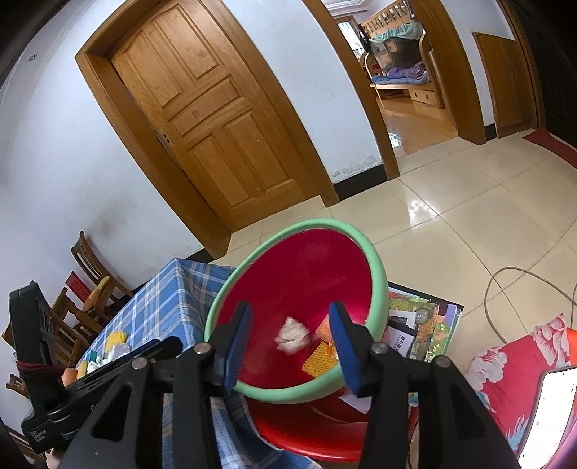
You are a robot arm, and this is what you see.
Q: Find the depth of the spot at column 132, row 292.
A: The spot at column 132, row 292 sits about 70.9 inches away.
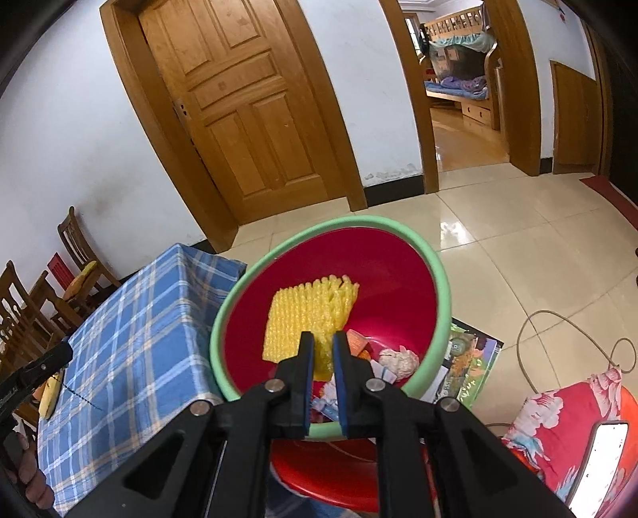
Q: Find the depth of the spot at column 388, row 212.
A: The spot at column 388, row 212 sits about 48.3 inches away.
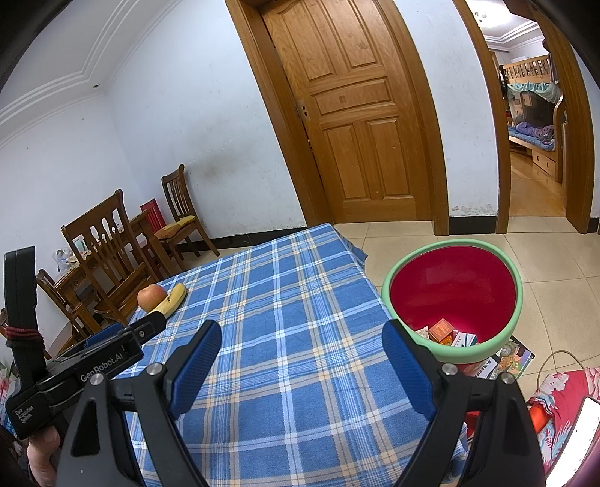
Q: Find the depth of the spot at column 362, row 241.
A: The spot at column 362, row 241 sits about 59.8 inches away.
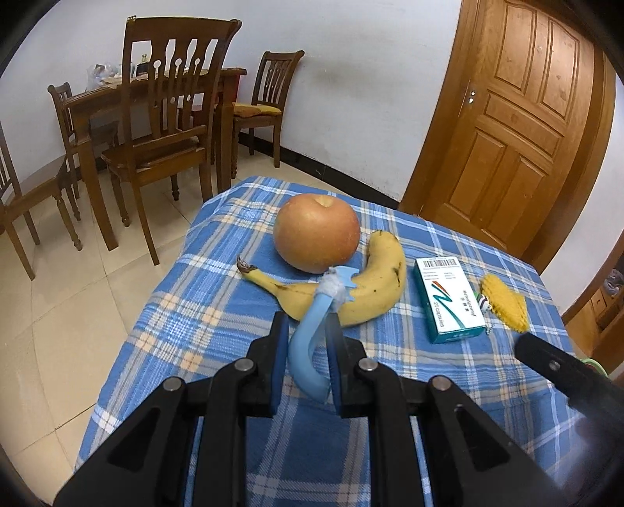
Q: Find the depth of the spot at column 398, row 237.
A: The spot at column 398, row 237 sits about 11.1 inches away.
